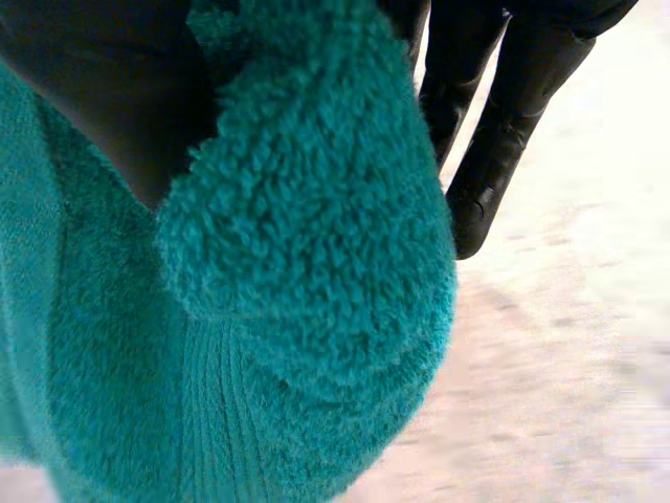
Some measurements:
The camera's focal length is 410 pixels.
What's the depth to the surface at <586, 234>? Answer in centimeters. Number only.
52.9

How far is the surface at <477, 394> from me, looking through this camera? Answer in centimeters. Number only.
44.2

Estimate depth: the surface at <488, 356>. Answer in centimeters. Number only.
46.1

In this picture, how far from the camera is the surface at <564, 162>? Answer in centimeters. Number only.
59.0

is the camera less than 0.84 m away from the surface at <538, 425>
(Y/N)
Y

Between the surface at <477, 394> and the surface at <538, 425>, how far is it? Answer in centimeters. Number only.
6.5

